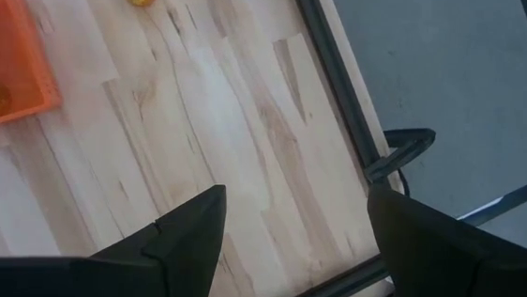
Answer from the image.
In the photo, the basket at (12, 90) is found to the left of the gripper.
The fingertips would draw even with the basket after a forward move of 0.23 meters.
